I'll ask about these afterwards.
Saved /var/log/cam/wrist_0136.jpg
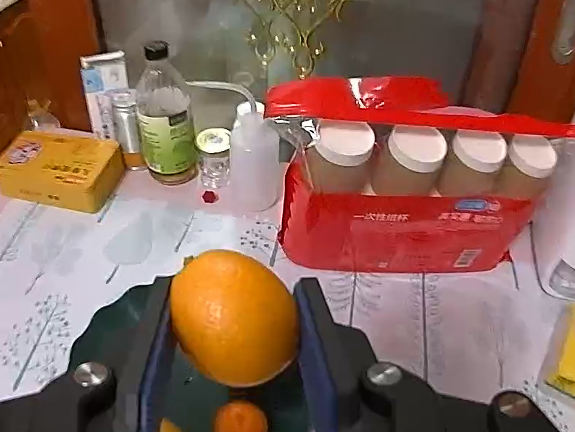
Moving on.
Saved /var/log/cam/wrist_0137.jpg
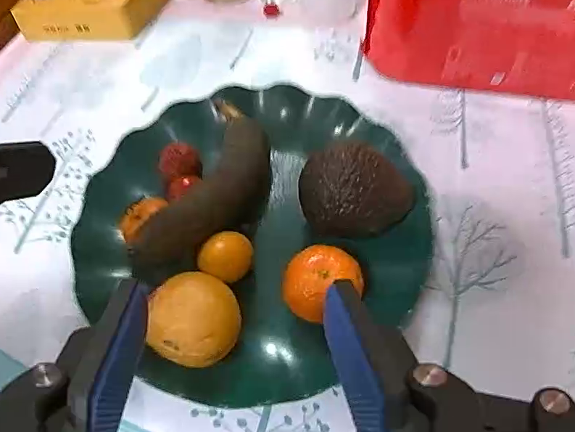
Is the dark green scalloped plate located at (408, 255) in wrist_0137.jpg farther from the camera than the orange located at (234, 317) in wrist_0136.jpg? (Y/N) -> Y
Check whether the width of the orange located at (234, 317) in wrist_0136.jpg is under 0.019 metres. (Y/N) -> N
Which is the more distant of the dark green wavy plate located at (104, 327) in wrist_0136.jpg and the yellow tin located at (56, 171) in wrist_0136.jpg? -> the yellow tin
